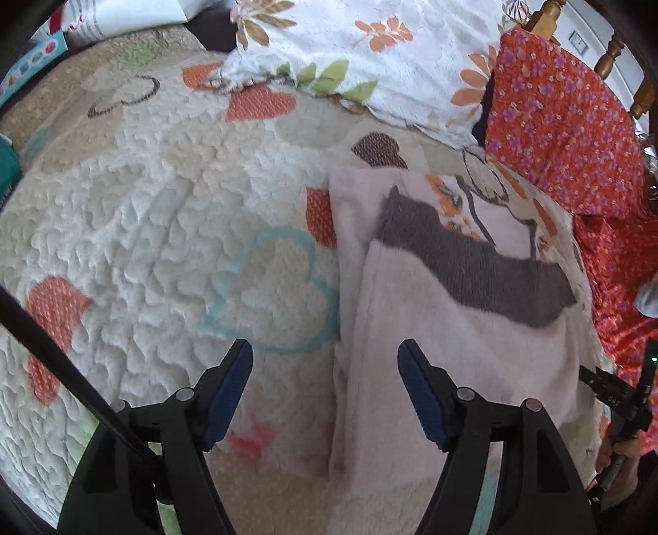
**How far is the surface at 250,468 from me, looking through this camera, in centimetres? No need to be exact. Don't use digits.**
Eleven centimetres.

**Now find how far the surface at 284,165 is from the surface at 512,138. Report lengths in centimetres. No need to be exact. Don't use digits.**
Fifty centimetres.

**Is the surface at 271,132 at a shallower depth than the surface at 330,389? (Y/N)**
N.

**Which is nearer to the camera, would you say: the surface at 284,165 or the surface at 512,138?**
The surface at 284,165.

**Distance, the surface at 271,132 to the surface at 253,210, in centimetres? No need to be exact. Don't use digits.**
Eleven centimetres.

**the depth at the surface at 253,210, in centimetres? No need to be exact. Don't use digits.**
Nineteen centimetres.

